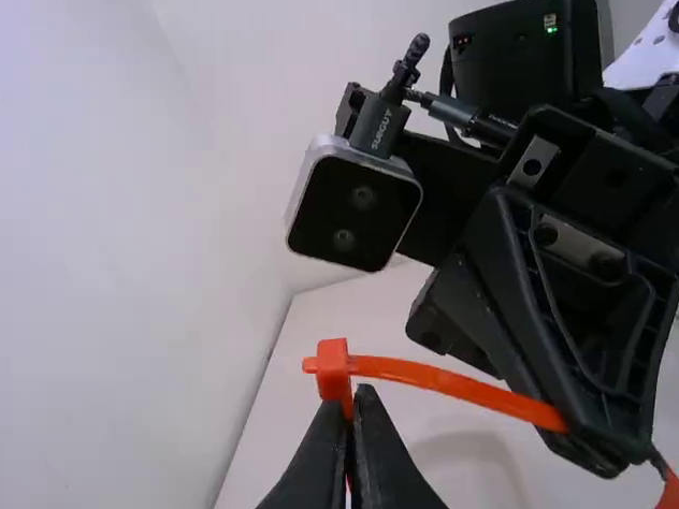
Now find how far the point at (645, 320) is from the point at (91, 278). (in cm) Roughly 57.0 centimetres.
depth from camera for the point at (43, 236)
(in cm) It's roughly 48.0 centimetres from the lens.
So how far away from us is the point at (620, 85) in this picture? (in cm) Estimated at 25.7 centimetres.
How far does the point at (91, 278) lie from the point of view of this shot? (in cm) Close to 52.5 centimetres.
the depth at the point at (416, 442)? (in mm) Roughly 544 millimetres from the viewpoint.
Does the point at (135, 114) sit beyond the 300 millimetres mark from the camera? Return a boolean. true
